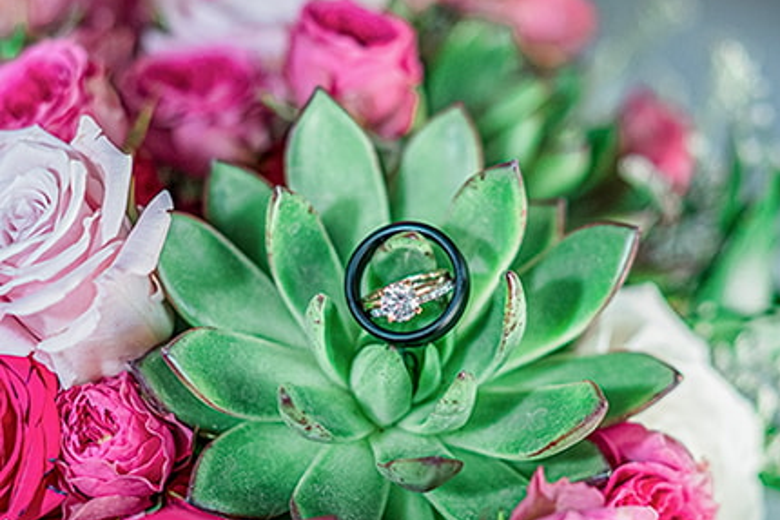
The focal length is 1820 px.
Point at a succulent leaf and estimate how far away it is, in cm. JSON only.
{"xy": [336, 173], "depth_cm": 34.4}
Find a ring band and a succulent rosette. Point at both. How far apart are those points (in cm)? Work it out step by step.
Ring band: at (407, 288), depth ≈ 31.3 cm
Succulent rosette: at (370, 390), depth ≈ 32.2 cm
Gap in the image plane ≈ 1.9 cm
Depth gap = 32.2 - 31.3 = 0.9 cm
Total distance = sqrt(gap in the image plane^2 + depth gap^2) = sqrt(1.9^2 + 0.9^2) = 2.1 cm
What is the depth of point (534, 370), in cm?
33.8
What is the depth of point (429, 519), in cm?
32.3
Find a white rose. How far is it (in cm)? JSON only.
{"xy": [697, 415], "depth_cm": 35.5}
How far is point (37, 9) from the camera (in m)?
0.432
